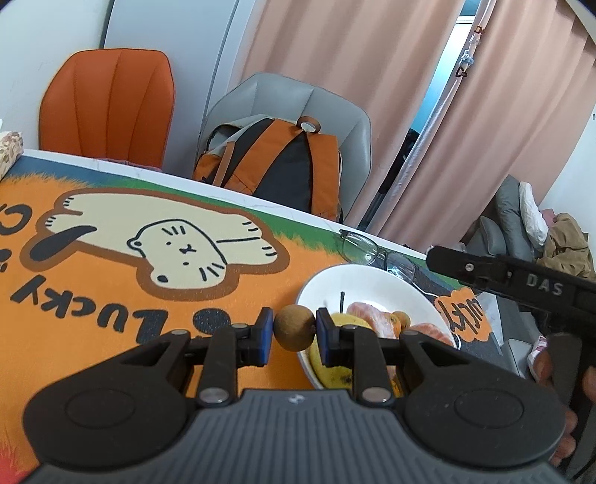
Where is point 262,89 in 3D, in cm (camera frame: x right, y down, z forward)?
(-9.3, -45.1, 69.1)

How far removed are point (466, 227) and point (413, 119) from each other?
0.976 metres

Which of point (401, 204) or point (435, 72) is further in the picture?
point (401, 204)

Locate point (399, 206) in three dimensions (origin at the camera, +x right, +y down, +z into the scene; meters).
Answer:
(0.662, -0.267, 1.661)

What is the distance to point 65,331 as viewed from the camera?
178 mm

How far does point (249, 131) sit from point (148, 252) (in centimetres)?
48.0

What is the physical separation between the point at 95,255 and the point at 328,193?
52.0cm

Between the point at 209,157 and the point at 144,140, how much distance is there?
0.345 metres

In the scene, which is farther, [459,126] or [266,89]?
[459,126]

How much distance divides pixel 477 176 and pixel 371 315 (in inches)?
69.91

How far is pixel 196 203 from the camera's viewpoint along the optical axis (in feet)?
1.248

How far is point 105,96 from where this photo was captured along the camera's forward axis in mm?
651

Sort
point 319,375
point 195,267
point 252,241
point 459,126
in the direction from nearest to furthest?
point 319,375, point 195,267, point 252,241, point 459,126

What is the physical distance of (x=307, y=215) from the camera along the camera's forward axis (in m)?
0.455

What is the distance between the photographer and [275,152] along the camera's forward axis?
63.7cm

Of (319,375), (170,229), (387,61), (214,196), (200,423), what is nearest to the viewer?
(200,423)

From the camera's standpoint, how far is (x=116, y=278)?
0.797 ft

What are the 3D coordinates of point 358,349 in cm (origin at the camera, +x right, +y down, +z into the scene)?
(2.1, 3.4, 8.7)

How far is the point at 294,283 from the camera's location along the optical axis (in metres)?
0.330

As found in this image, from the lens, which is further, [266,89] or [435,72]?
[435,72]

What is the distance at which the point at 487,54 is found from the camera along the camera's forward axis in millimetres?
970

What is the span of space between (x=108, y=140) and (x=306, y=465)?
1034 mm

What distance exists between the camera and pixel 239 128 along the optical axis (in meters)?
0.668
